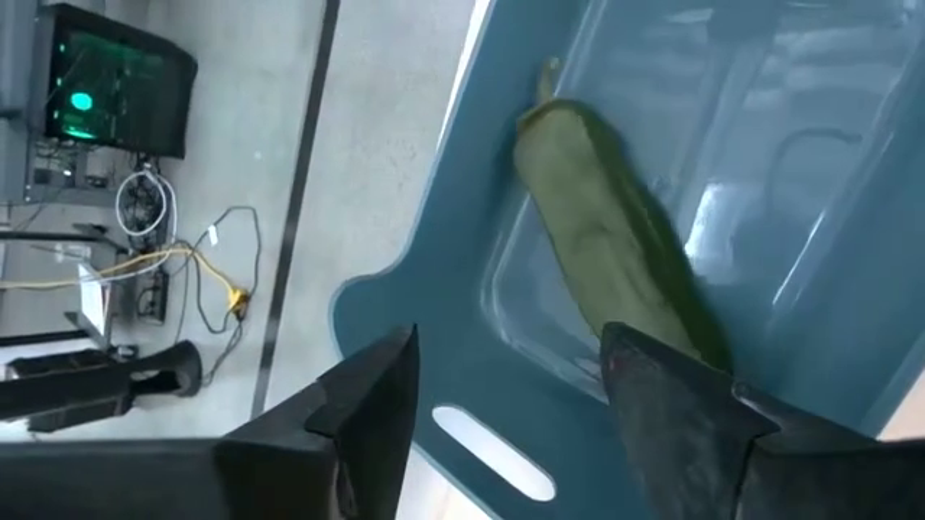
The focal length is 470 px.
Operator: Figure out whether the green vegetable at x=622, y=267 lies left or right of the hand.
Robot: right
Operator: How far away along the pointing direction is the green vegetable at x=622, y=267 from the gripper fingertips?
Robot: approx. 4.9cm
